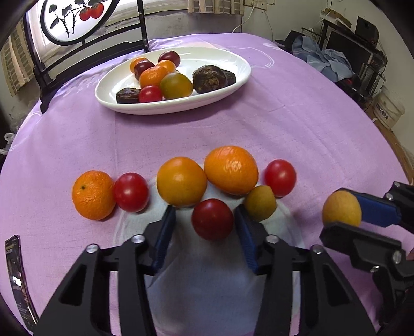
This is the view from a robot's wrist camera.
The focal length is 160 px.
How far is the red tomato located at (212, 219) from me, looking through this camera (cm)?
I'd say 9.8cm.
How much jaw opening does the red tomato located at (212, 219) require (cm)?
I'd say 2.8cm.
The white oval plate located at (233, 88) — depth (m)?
It's roughly 0.162m from the lens.
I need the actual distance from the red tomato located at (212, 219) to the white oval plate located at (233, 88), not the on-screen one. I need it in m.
Estimated: 0.143m.
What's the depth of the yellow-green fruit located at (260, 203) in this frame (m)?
Estimated at 0.103m.
